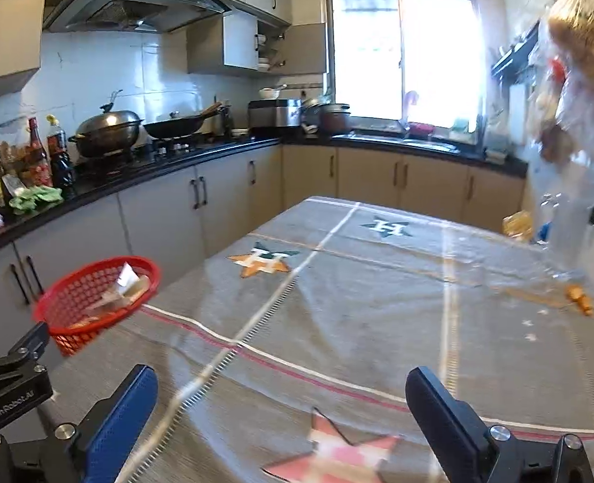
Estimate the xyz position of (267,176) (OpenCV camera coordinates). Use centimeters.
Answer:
(-16.8, -37.9, 172.4)

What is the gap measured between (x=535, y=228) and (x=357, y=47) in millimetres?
1801

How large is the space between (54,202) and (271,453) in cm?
89.9

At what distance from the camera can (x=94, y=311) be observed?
335mm

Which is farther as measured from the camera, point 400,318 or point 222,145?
point 222,145

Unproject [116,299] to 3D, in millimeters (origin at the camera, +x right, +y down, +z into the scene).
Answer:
(-218, 64, 311)

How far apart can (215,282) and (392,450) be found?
29.1 centimetres

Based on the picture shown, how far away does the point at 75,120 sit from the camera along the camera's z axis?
1044 millimetres

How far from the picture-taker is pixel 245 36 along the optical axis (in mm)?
1597

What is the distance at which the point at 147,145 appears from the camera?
1.446 meters

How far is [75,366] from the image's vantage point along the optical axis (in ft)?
0.744

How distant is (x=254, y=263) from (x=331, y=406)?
0.844 ft

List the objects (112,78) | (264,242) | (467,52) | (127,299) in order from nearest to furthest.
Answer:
(127,299)
(264,242)
(112,78)
(467,52)

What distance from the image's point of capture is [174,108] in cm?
162.4

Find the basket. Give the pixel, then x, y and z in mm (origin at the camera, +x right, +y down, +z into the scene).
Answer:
(91, 294), at (-356, 82, 427)

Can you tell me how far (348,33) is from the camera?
1.892m

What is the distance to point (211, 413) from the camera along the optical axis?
0.204 m

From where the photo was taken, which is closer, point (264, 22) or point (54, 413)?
point (54, 413)
